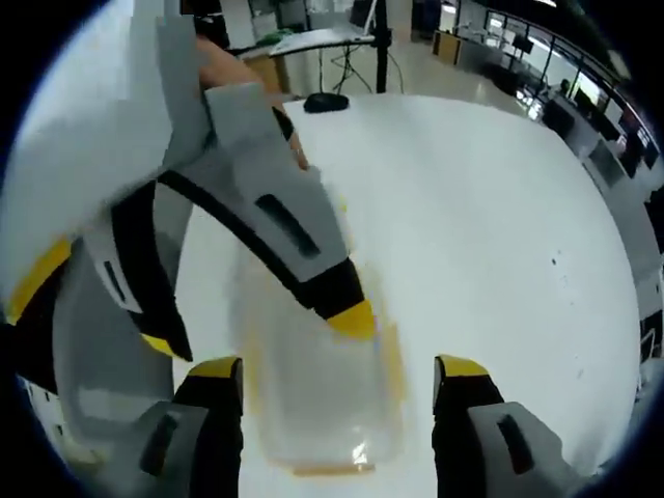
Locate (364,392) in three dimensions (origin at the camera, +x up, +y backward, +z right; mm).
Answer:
(-140, -192, 30)

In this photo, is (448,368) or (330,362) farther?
(330,362)

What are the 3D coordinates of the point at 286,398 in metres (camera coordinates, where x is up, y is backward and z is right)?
(-0.152, -0.194, -0.051)

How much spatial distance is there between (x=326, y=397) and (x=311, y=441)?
0.058 metres

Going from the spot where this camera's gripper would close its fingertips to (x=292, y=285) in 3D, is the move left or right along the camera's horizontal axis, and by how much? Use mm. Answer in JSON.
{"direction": "left", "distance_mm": 28}

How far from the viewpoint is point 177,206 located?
310 mm

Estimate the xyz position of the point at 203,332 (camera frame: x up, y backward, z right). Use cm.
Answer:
(-9.7, -22.8, -16.4)

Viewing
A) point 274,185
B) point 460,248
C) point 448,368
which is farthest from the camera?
point 460,248

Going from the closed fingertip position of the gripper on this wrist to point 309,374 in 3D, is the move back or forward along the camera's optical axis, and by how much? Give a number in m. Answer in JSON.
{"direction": "forward", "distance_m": 0.077}

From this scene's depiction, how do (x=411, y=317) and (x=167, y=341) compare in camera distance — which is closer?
(x=167, y=341)

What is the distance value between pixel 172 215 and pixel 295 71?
6.156 feet

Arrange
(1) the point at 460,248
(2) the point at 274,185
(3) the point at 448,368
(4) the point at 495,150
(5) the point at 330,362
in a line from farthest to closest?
(4) the point at 495,150
(1) the point at 460,248
(5) the point at 330,362
(3) the point at 448,368
(2) the point at 274,185

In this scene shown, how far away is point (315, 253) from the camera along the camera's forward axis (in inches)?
2.93

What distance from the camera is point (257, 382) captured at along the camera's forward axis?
7.96 inches

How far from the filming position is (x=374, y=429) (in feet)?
0.568

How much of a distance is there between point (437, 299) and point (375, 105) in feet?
1.417

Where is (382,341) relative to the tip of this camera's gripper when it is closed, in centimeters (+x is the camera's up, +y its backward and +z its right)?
(-3.5, -8.6, 3.8)

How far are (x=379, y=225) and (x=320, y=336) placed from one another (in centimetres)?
15.1

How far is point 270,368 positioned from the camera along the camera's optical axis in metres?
0.209

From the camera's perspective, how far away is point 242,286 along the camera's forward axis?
250 millimetres

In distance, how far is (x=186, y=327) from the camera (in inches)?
9.12

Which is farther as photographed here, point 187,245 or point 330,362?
point 187,245

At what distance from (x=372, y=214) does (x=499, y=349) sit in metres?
0.240

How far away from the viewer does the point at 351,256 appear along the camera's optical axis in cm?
25.6

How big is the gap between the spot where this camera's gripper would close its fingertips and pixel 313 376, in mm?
108

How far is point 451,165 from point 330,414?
399 millimetres

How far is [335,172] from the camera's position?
1.035ft
